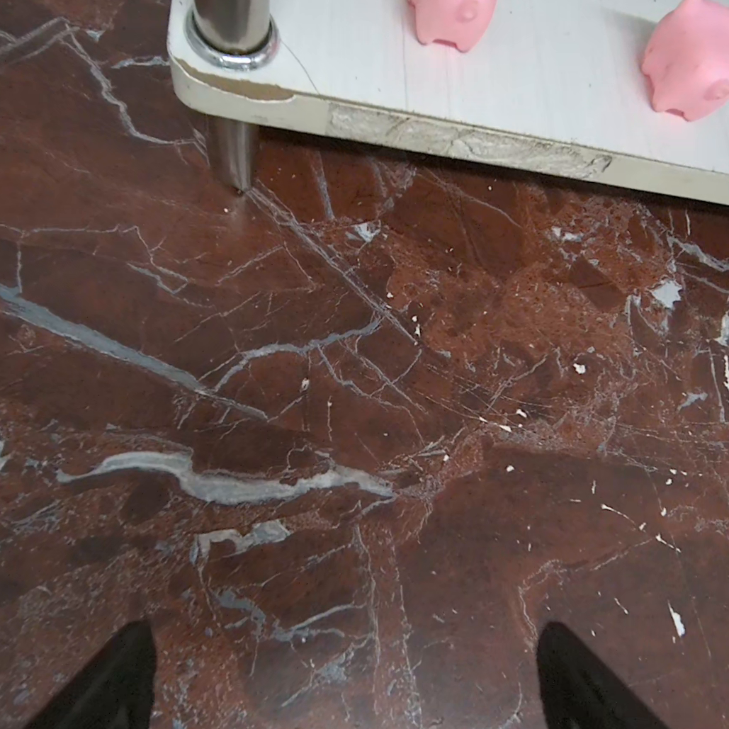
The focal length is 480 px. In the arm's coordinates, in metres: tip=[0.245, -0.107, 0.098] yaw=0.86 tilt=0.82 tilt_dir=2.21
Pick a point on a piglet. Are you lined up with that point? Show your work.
Piglet: at (691, 61)
Where the gripper would land if lowered straight down: (288, 609)
Offset right in the image ≈ 0.139 m
Offset up in the image ≈ 0.188 m
Image right, in the arm's axes = (cos(yaw), sin(yaw)) = (cos(0.86), sin(0.86)) = (0.652, 0.758)
Image up, in the arm's axes = (-sin(yaw), cos(yaw)) = (-0.758, 0.652)
Move = offset right · image right + offset up · image up = 0.139 · (0.652, 0.758) + 0.188 · (-0.758, 0.652) = (-0.052, 0.228) m
Goal = tip + move = (0.245, -0.107) + (-0.052, 0.228) = (0.193, 0.121) m
Length of the move = √((-0.052)² + 0.228²) = 0.234 m
Lined up (within 0.02 m)? 0.234 ≥ 0.02, so no
